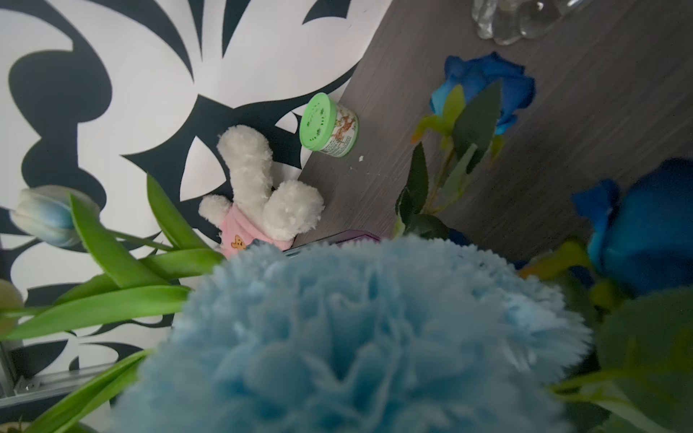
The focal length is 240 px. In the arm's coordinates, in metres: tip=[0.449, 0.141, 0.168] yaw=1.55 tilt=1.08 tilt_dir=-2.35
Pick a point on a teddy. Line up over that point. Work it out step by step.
Teddy: at (265, 215)
Where the gripper would land: (495, 315)
Offset right in the image ≈ -0.253 m
Offset up in the image ≈ 0.101 m
Image right, in the arm's axes = (cos(yaw), sin(yaw)) = (cos(1.55), sin(1.55)) = (0.021, 1.000)
Image up, in the arm's axes = (-sin(yaw), cos(yaw)) = (-1.000, 0.021)
Move = offset right × image right + offset up × image up = -0.253 × (0.021, 1.000) + 0.101 × (-1.000, 0.021) = (-0.106, -0.251) m
Goal = tip + move = (0.449, 0.141) + (-0.106, -0.251) = (0.343, -0.110) m
Distance to move = √((-0.106)² + (-0.251)²) = 0.272 m
Lined up to begin with (within 0.02 m)? 0.272 ≥ 0.02, so no
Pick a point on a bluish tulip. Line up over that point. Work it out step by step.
Bluish tulip: at (54, 223)
Where the gripper would land: (495, 315)
Offset right in the image ≈ -0.156 m
Offset up in the image ≈ 0.058 m
Image right, in the arm's axes = (cos(yaw), sin(yaw)) = (cos(1.55), sin(1.55)) = (0.021, 1.000)
Image up, in the arm's axes = (-sin(yaw), cos(yaw)) = (-1.000, 0.021)
Move = offset right × image right + offset up × image up = -0.156 × (0.021, 1.000) + 0.058 × (-1.000, 0.021) = (-0.061, -0.155) m
Goal = tip + move = (0.449, 0.141) + (-0.061, -0.155) = (0.388, -0.014) m
Distance to move = √((-0.061)² + (-0.155)²) = 0.167 m
Lined up to begin with (within 0.02 m)? 0.167 ≥ 0.02, so no
